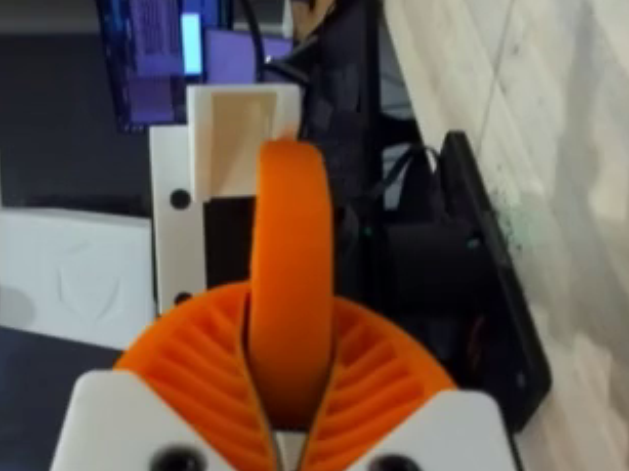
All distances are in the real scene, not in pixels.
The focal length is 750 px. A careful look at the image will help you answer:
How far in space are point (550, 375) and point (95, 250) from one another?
0.25 meters

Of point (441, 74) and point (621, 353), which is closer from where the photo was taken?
point (621, 353)

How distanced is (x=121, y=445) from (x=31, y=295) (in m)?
0.25

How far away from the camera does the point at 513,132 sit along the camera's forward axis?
1.463ft

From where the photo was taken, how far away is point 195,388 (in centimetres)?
12.6

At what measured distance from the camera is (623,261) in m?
0.34

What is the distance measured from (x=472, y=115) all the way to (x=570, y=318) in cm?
17.5

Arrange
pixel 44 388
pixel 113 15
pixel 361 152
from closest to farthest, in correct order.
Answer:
pixel 361 152 → pixel 113 15 → pixel 44 388

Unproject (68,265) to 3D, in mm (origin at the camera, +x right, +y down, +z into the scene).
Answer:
(-110, 13, 329)

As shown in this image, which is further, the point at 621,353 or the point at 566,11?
the point at 566,11

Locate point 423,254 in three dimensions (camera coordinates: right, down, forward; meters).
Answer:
(0.064, 0.012, 0.450)

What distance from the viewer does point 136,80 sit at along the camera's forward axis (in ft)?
7.25

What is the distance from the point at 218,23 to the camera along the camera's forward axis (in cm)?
217.7

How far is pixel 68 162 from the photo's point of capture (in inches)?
117.30

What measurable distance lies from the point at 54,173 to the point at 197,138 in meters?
2.85

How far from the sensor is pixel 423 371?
0.451 feet

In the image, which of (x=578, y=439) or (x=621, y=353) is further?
(x=578, y=439)

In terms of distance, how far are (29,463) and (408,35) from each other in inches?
78.74

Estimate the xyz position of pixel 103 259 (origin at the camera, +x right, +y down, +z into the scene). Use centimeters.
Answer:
(-9.3, 1.0, 32.4)

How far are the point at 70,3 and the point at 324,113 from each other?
10.077ft

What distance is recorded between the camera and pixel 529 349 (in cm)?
41.2

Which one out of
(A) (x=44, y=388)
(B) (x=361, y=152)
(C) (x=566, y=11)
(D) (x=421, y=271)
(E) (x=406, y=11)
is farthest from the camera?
(A) (x=44, y=388)

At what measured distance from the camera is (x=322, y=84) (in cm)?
98.5
